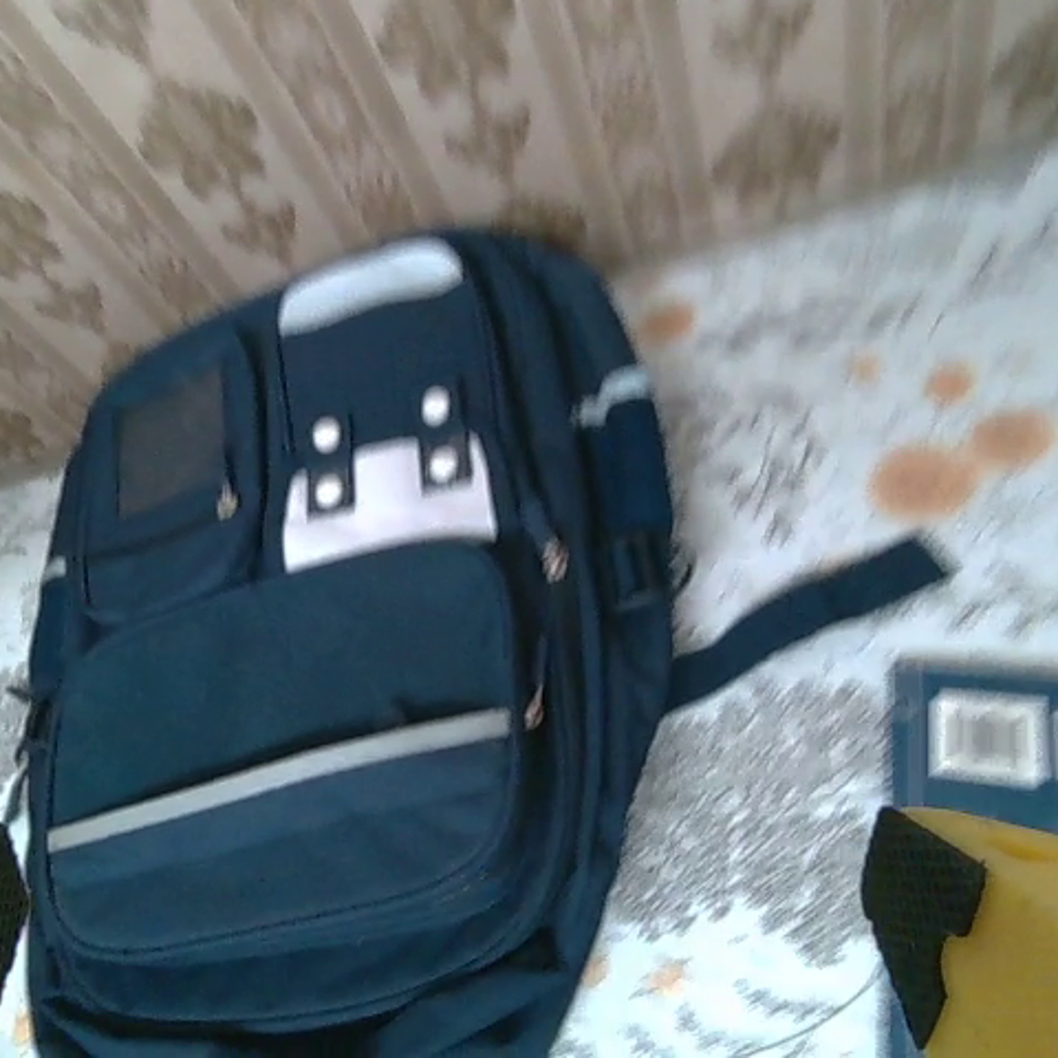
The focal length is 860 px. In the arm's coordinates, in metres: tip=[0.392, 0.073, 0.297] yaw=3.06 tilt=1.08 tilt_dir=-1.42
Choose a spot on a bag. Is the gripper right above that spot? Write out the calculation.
Bag: pixel (316, 728)
Going straight down, the gripper lands at: (745, 1025)
Offset right in the picture ≈ -0.148 m
Offset up in the picture ≈ 0.115 m
Picture right, in the arm's axes = (cos(yaw), sin(yaw)) = (cos(3.06), sin(3.06)) = (-0.997, 0.082)
Picture up, in the arm's axes = (-sin(yaw), cos(yaw)) = (-0.082, -0.997)
Move = offset right × picture right + offset up × picture up = -0.148 × (-0.997, 0.082) + 0.115 × (-0.082, -0.997) = (0.138, -0.127) m
Goal = tip + move = (0.392, 0.073) + (0.138, -0.127) = (0.530, -0.054) m
Length of the move = √(0.138² + (-0.127)²) = 0.188 m
Lined up (within 0.02 m)? 0.188 ≥ 0.02, so no
